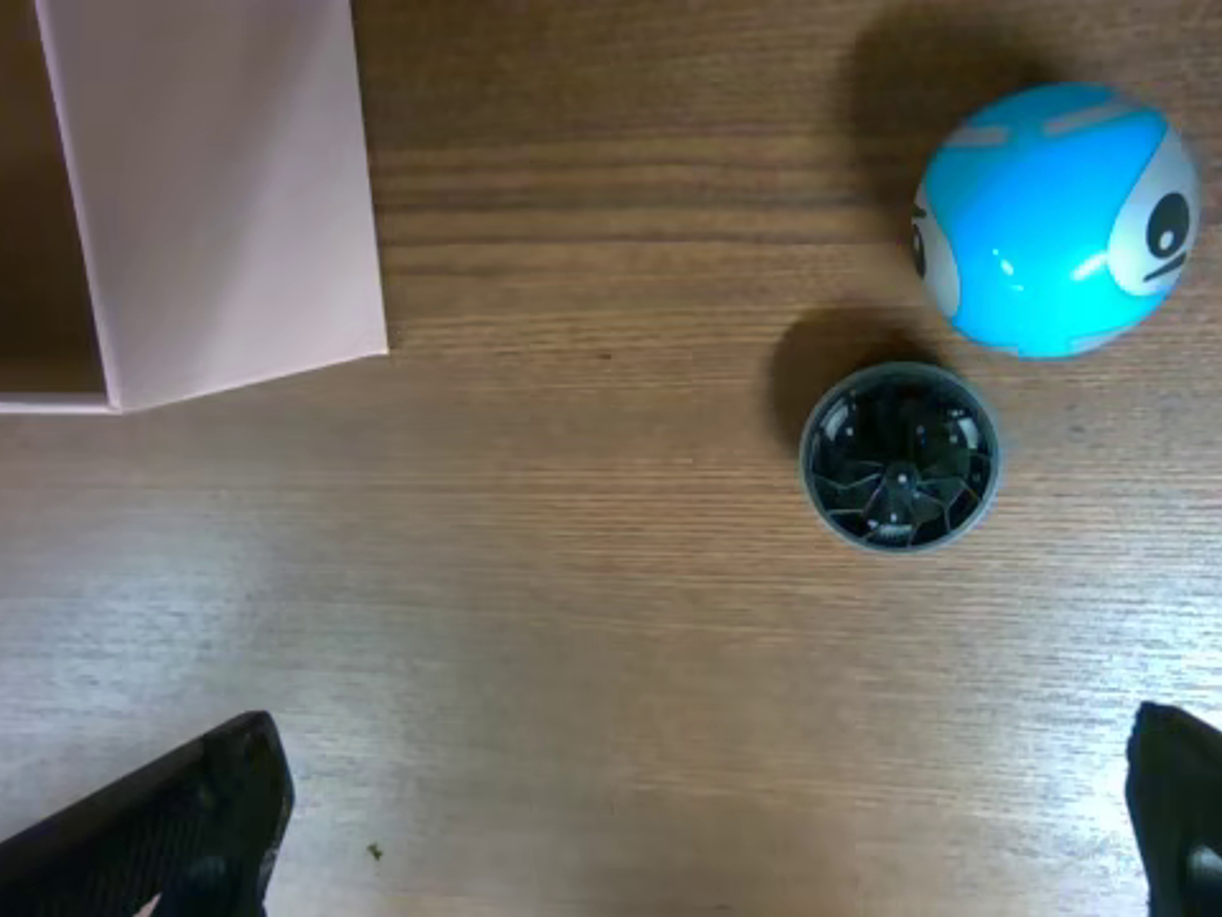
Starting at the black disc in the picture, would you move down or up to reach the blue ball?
up
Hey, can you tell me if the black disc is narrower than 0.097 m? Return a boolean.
True
